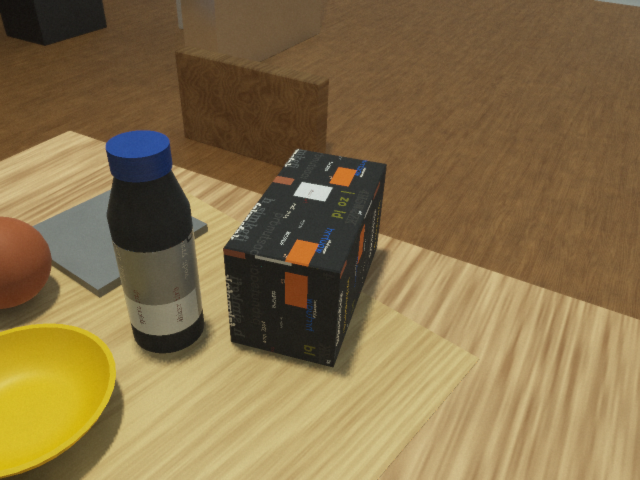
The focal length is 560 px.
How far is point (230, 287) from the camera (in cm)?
30.9
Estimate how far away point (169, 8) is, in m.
3.349
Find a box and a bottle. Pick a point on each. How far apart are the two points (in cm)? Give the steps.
Box: pixel (304, 256), depth ≈ 28.9 cm
Bottle: pixel (153, 243), depth ≈ 28.1 cm
Gap in the image plane ≈ 7.6 cm
Depth gap = 28.9 - 28.1 = 0.8 cm
Straight-line distance = √(gap in the image plane² + depth gap²) = √(7.6² + 0.8²) = 7.6 cm
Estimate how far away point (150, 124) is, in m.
2.024
